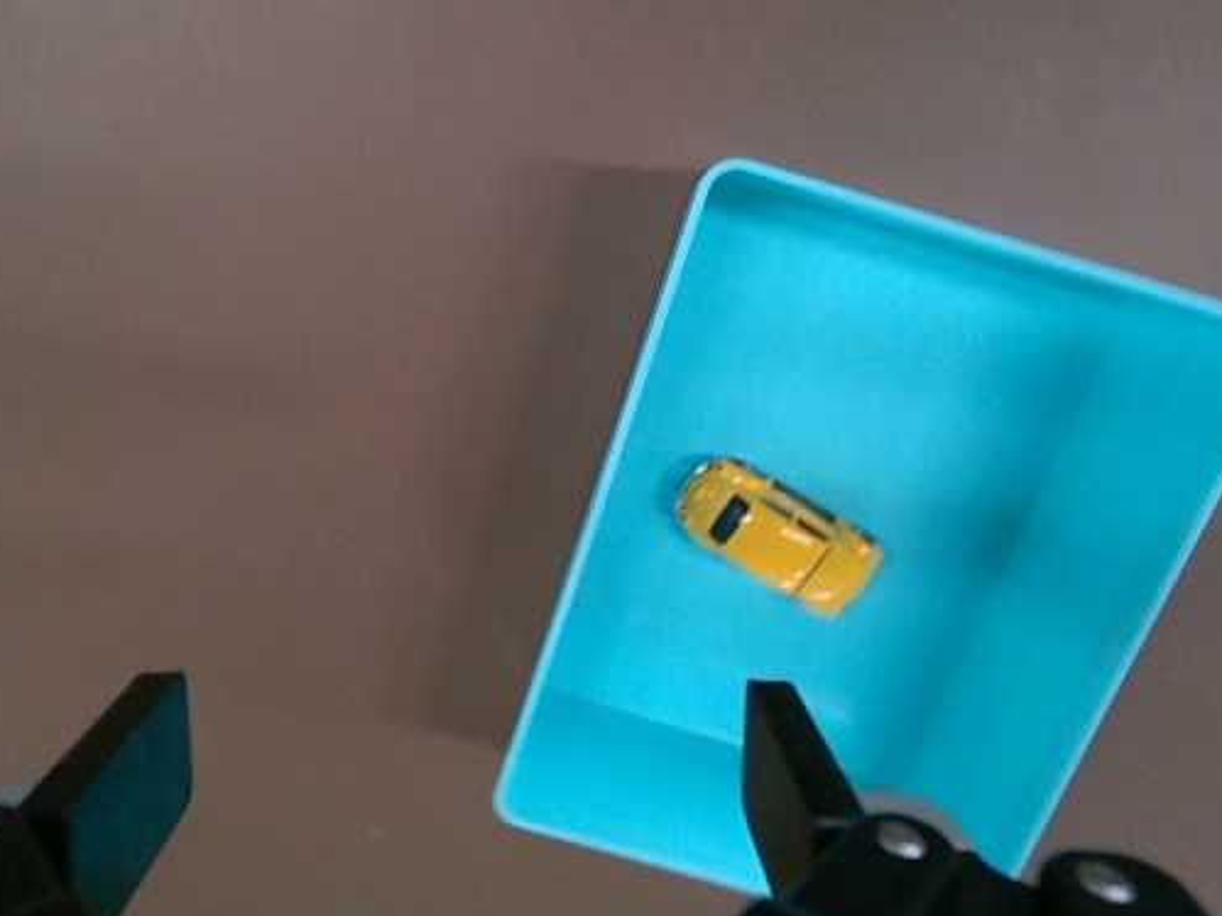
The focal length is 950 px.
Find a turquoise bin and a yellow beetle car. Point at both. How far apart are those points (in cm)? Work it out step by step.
Turquoise bin: pixel (948, 380), depth ≈ 47.6 cm
Yellow beetle car: pixel (777, 537), depth ≈ 46.7 cm
Offset in the image plane ≈ 11.8 cm
Depth offset = 47.6 - 46.7 = 0.9 cm
Distance = sqrt(offset in the image plane^2 + depth offset^2) = sqrt(11.8^2 + 0.9^2) = 11.8 cm
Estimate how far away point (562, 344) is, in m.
0.487
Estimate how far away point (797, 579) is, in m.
0.471
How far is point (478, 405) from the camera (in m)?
0.499
